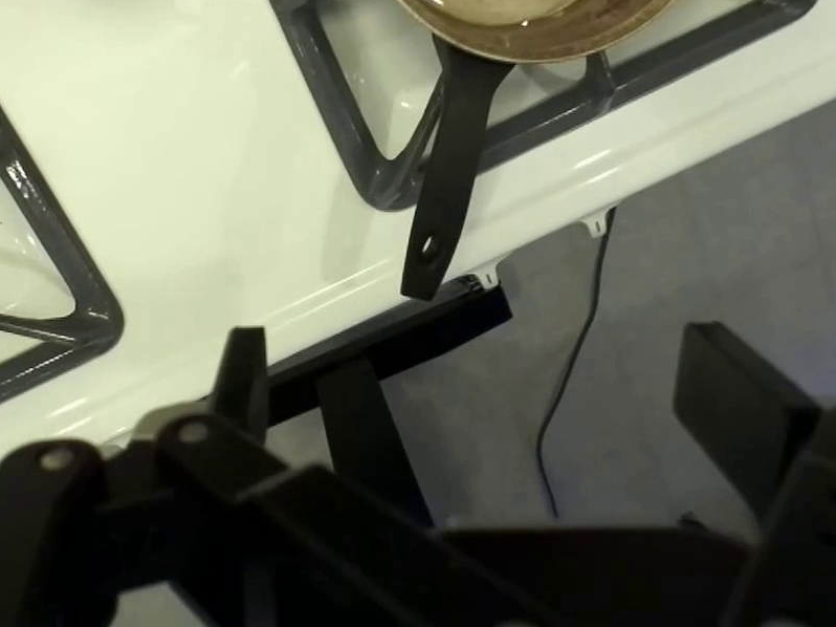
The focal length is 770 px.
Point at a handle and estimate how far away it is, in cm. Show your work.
Position in the image: (473, 74)
Endpoints: (443, 277), (474, 55)
Span in pixels = √((474 - 443)² + (277 - 55)²) = 224 px
Physical span ≈ 9.4 cm
Depth = focal length · physical span / span in pixels = 770 · 9.4 / 224 = 32.3 cm
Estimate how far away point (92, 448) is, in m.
0.110
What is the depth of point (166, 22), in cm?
37.1
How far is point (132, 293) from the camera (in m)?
0.405
